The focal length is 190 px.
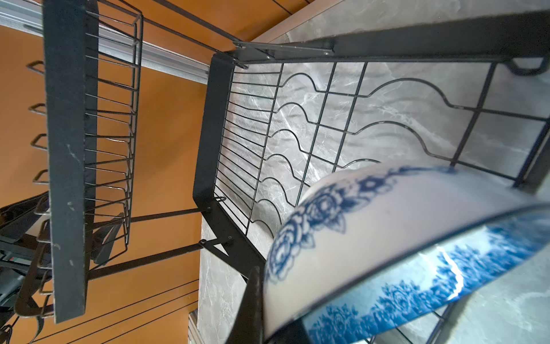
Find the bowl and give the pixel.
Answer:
(387,238)

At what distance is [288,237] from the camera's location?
7.2cm

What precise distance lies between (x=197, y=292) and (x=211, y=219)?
449 millimetres

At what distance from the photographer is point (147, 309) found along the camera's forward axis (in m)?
0.57

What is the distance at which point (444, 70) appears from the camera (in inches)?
6.25

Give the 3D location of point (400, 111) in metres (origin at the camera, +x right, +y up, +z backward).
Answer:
(0.124, 0.049, -0.181)

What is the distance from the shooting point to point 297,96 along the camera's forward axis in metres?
0.27

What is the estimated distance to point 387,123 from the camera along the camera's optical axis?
18.9 centimetres

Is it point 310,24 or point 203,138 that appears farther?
point 203,138

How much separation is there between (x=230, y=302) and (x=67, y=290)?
0.35m

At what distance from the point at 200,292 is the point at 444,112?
0.67 metres

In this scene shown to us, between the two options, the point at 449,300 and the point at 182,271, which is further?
the point at 182,271

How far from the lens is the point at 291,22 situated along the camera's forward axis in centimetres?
30.5

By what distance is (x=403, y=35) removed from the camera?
5.33 inches

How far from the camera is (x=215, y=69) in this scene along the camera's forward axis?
366 millimetres

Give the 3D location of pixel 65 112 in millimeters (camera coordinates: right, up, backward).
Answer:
(-129, 33, -122)

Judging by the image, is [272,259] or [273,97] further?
[273,97]

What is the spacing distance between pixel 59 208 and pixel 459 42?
0.29 meters
